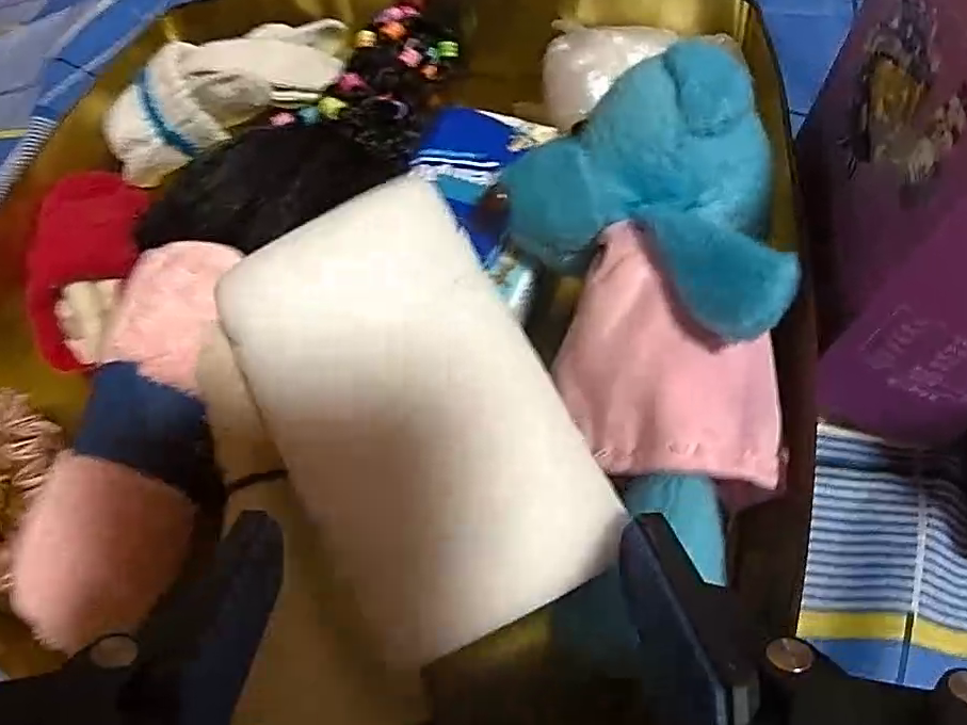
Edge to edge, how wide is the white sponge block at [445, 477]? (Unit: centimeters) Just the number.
5.5
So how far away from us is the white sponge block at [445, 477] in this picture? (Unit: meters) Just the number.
0.122
